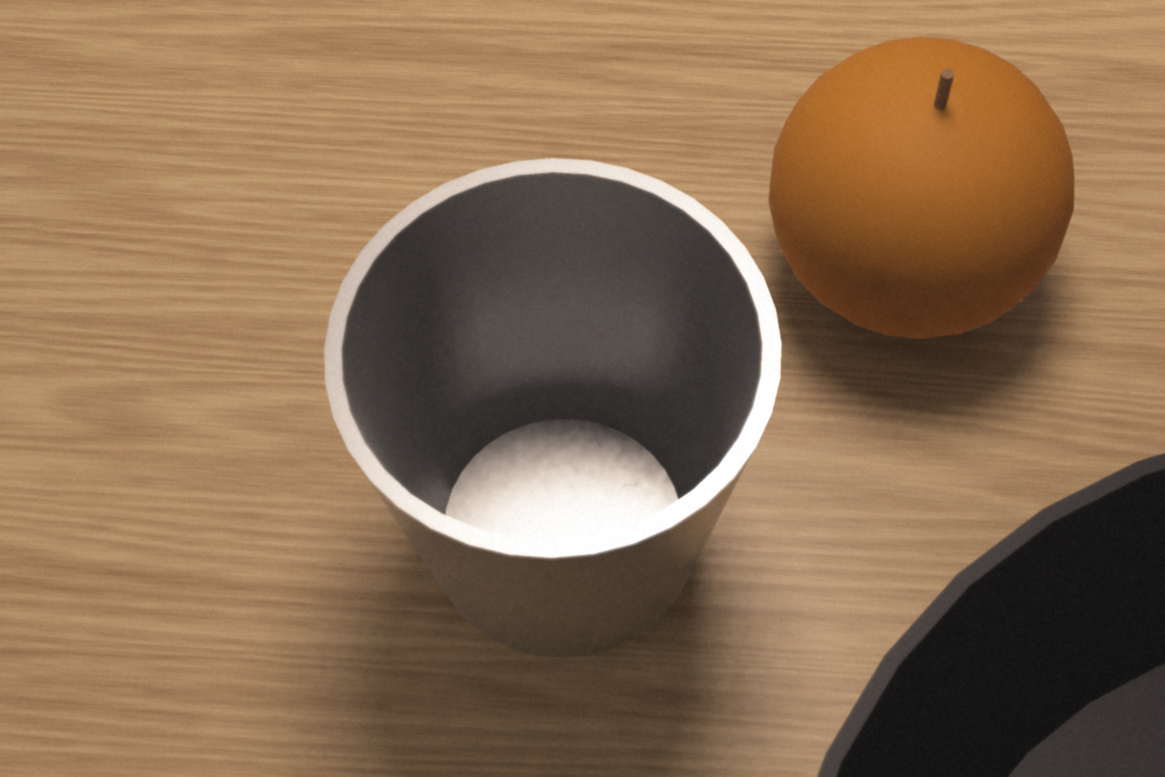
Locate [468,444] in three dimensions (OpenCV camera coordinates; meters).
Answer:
(-0.024, 0.012, 0.401)

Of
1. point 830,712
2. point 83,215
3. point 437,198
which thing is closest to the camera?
point 437,198

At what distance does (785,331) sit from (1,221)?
179 millimetres

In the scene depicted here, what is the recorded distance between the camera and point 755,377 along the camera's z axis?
335 mm

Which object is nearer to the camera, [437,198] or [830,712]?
[437,198]

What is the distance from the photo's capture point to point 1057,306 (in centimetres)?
42.6

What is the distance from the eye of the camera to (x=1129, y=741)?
37.4 cm

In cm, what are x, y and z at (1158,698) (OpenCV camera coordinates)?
(11.2, 6.1, 37.8)

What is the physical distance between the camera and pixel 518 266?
1.212 ft

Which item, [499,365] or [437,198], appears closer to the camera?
[437,198]

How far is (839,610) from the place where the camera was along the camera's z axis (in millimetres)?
393

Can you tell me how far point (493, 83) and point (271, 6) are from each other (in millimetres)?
59

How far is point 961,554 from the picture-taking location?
1.306ft

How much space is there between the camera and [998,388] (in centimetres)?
41.6

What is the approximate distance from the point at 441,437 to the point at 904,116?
11.2 centimetres

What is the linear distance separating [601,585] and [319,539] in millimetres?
87

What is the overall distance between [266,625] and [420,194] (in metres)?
0.108

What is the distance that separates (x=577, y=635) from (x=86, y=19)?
0.206m

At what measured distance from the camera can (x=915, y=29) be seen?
463mm

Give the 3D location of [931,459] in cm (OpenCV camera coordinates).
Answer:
(7.4, 1.5, 40.8)

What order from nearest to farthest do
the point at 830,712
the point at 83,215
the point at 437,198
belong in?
the point at 437,198
the point at 830,712
the point at 83,215

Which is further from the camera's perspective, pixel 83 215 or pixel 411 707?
pixel 83 215

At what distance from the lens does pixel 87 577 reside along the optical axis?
399mm
